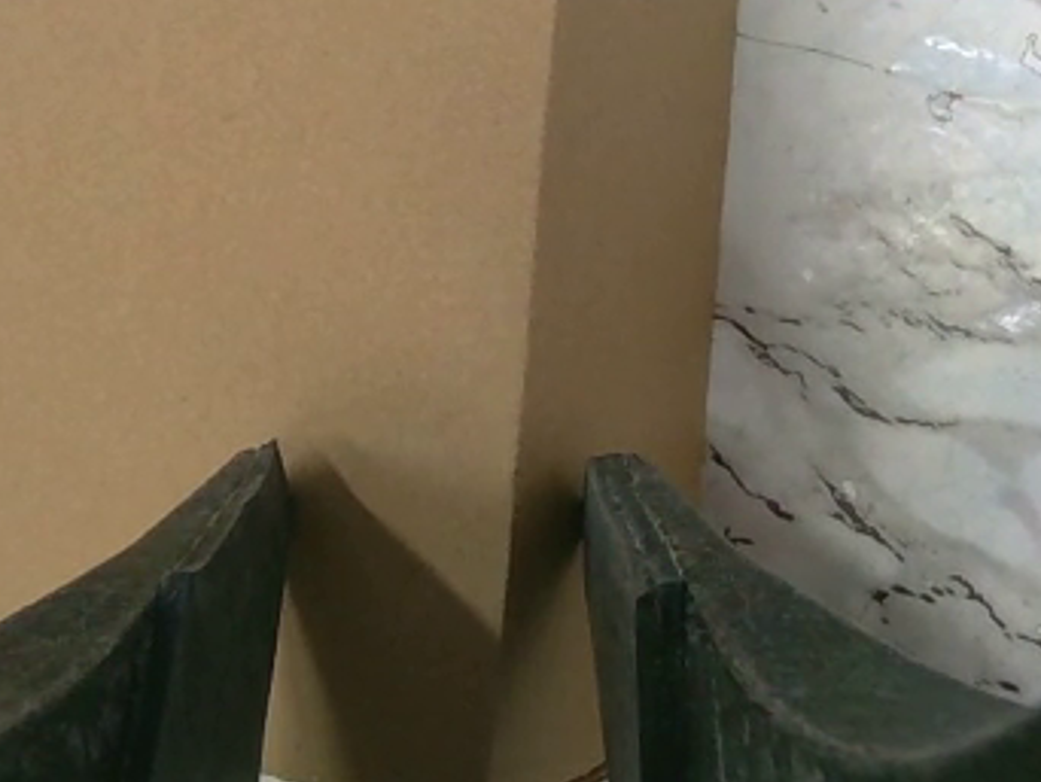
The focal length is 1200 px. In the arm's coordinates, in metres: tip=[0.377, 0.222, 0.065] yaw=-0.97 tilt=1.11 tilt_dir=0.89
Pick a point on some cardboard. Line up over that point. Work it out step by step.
Cardboard: pixel (226, 1)
Spot straight below the gripper: (437, 471)
Error right in the picture: about -0.028 m
Error up in the picture: about 0.064 m
Picture right, in the arm's axes = (cos(yaw), sin(yaw)) = (cos(-0.97), sin(-0.97)) = (0.565, -0.825)
Picture up, in the arm's axes = (-sin(yaw), cos(yaw)) = (0.825, 0.565)
Move = error right * picture right + error up * picture up = -0.028 * (0.565, -0.825) + 0.064 * (0.825, 0.565) = (0.037, 0.059) m
New position = tip + move = (0.377, 0.222) + (0.037, 0.059) = (0.414, 0.281) m
Length of the move = sqrt(0.037^2 + 0.059^2) = 0.070 m
Lined up before the move (within 0.02 m)? 0.070 >= 0.02, so no
